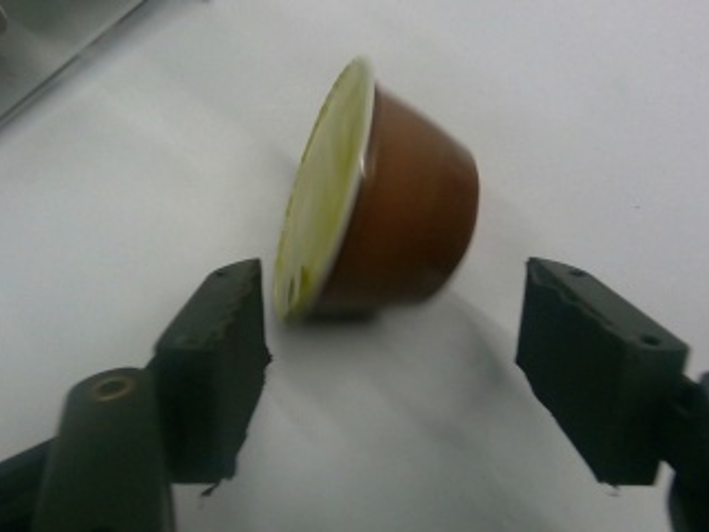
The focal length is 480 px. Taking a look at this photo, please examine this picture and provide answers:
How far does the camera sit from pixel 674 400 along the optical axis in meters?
0.065

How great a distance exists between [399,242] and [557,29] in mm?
135

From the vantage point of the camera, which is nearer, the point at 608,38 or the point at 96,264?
the point at 96,264

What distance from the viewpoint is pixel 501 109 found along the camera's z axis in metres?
0.147

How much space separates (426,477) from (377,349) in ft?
0.098

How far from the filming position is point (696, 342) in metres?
0.123

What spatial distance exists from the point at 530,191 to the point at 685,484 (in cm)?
9.0

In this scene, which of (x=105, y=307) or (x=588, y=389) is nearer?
(x=588, y=389)

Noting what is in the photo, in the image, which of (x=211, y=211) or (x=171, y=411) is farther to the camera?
(x=211, y=211)

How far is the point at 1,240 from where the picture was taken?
11.6cm

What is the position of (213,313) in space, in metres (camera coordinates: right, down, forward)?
(-0.021, 0.007, 0.073)

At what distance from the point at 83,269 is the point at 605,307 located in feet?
0.368

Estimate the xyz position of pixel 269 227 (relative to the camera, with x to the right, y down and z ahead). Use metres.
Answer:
(-0.022, -0.010, 0.124)

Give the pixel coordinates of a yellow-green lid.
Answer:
[329, 193]

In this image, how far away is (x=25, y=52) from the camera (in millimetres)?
135

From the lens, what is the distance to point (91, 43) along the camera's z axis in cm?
14.2

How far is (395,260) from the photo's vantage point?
72 mm

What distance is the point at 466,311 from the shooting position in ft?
0.392
